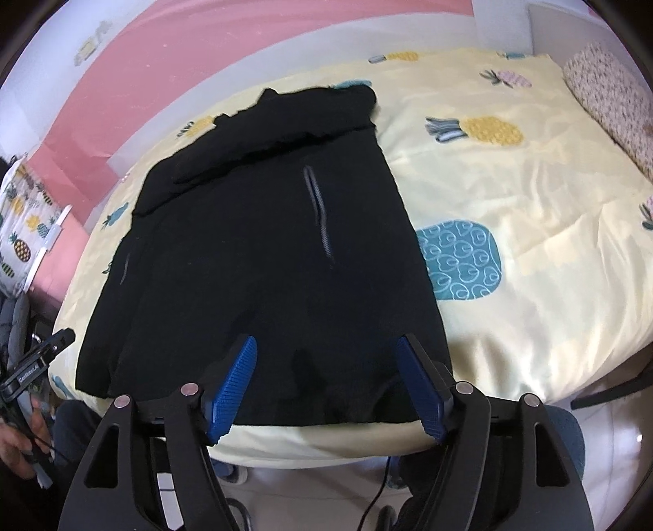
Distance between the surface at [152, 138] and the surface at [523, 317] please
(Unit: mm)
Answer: 1236 mm
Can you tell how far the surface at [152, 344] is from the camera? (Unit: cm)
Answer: Approximately 17.9 cm.
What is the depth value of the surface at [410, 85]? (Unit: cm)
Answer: Looks like 45.0 cm.
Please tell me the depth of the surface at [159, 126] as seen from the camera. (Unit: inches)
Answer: Close to 28.8 in.
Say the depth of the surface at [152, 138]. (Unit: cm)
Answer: Maybe 76.4 cm.
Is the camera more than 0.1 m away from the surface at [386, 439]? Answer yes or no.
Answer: Yes
